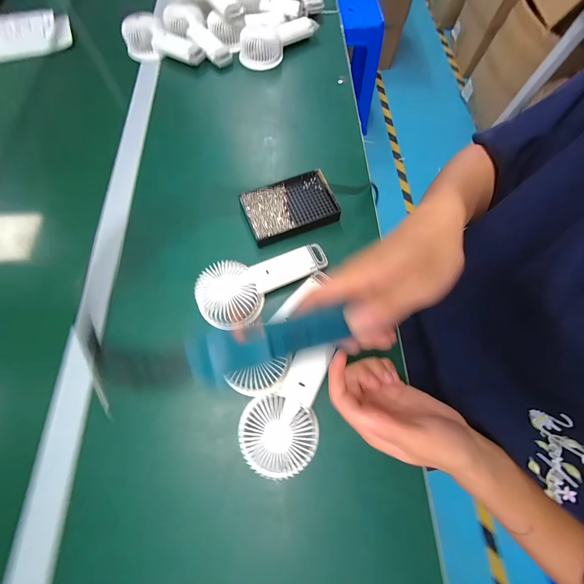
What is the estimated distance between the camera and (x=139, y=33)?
48.9 centimetres

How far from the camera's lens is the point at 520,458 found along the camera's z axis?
0.756 feet

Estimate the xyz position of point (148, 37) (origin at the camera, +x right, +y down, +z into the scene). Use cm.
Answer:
(-28.6, -50.7, 49.3)

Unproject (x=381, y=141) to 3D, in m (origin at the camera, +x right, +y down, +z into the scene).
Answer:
(0.496, -0.836, 1.375)

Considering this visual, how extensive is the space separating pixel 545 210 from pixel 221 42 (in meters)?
0.630

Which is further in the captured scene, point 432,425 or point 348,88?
point 348,88

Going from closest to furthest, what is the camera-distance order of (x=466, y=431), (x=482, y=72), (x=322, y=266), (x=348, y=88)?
1. (x=466, y=431)
2. (x=322, y=266)
3. (x=348, y=88)
4. (x=482, y=72)

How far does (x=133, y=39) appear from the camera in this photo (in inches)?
19.54

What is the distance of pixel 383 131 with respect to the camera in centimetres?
138.9

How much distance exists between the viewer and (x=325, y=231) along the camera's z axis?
39.2 centimetres

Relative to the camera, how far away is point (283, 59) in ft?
1.690

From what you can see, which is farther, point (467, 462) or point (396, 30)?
point (396, 30)

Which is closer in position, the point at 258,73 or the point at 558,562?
the point at 558,562

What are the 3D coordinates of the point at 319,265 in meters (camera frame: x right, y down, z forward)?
(0.039, -0.037, 0.346)

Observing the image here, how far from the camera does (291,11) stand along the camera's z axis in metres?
0.541

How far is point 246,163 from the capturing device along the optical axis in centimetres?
44.1

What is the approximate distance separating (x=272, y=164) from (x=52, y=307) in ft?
3.207

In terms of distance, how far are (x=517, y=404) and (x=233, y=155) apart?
52.4cm

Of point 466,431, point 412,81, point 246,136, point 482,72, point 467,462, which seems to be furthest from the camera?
point 412,81

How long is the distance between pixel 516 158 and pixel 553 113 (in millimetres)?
38

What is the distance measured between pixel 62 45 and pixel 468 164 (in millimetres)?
824

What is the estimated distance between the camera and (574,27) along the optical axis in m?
0.763

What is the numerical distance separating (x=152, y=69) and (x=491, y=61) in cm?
166.1
